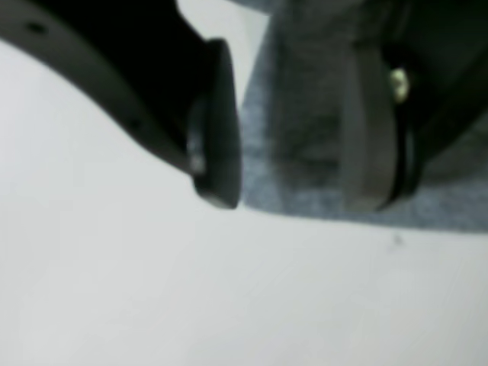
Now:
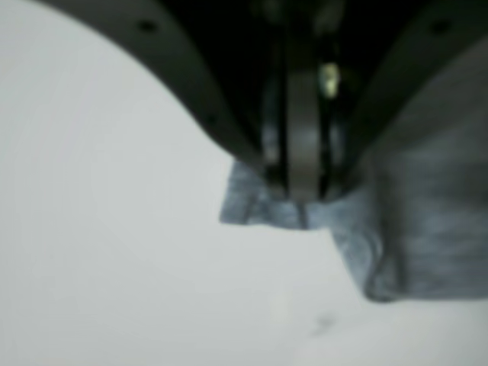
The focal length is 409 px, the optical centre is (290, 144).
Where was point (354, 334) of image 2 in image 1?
[406, 257]
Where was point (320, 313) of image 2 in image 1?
[376, 238]
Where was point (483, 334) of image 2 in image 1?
out of view
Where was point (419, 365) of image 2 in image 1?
[466, 290]
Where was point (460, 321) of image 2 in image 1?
out of view
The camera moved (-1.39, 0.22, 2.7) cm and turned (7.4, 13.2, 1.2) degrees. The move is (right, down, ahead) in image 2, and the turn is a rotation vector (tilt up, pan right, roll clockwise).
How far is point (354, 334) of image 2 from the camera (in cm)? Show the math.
In image 1: (406, 257)
Lens distortion: small
With the camera's turn undone = (406, 257) rotated by (-7.4, -13.2, -1.2) degrees = (314, 309)
Shift in x = 314 − 354 = -40 px
Pixels from centre = 314 − 290 = 24 px
Depth = (focal length × move right − pixels from centre × move ahead) / shift = (409 × (-1.39) − 24 × 2.7) / (-40) = (-568.51 − 64.8) / (-40) = -633.31 / (-40) = 15.8 cm
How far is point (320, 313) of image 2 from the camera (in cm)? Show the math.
In image 1: (376, 238)
Lens distortion: small
With the camera's turn undone = (376, 238) rotated by (-7.4, -13.2, -1.2) degrees = (284, 292)
Shift in x = 284 − 320 = -36 px
Pixels from centre = 284 − 290 = -6 px
Depth = (focal length × move right − pixels from centre × move ahead) / shift = (409 × (-1.39) − (-6) × 2.7) / (-36) = (-568.51 − (-16.2)) / (-36) = -552.31 / (-36) = 15.3 cm
